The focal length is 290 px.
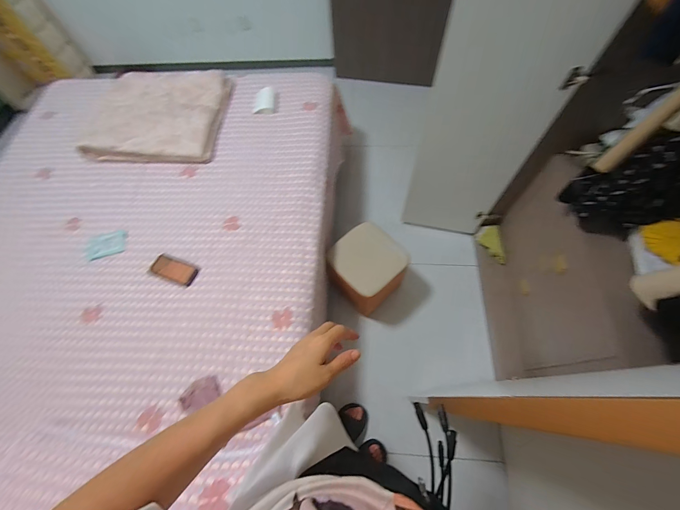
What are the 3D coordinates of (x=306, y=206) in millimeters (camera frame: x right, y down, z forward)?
(-128, -186, 1112)

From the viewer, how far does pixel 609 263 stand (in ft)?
2.886

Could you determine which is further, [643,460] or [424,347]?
[424,347]

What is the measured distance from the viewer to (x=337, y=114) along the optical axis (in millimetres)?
1499

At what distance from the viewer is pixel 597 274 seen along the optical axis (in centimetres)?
91.4

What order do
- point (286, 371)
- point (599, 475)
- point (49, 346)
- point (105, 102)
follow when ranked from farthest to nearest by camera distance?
1. point (105, 102)
2. point (49, 346)
3. point (599, 475)
4. point (286, 371)

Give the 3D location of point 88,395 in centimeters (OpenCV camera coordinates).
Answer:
(-73.4, 41.0, 85.1)

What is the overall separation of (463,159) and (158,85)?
136.6 centimetres

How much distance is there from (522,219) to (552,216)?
0.469ft

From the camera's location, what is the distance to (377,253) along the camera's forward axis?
123.0 cm

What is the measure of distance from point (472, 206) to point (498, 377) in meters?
0.767

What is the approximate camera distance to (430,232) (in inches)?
61.83

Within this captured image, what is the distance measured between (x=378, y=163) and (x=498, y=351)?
135.2 cm

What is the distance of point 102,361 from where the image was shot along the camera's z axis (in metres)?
0.896

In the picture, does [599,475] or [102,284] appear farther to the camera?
[102,284]

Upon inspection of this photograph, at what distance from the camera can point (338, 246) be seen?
1.233 m

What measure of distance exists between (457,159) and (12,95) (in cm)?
261.6

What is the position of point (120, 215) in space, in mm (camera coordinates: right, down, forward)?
(-829, -149, 1102)

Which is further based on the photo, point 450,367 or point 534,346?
point 450,367

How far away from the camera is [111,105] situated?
48.48 inches

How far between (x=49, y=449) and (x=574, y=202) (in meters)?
1.582

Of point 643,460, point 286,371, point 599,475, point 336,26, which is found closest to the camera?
point 286,371

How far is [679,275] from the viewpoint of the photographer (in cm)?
57.1
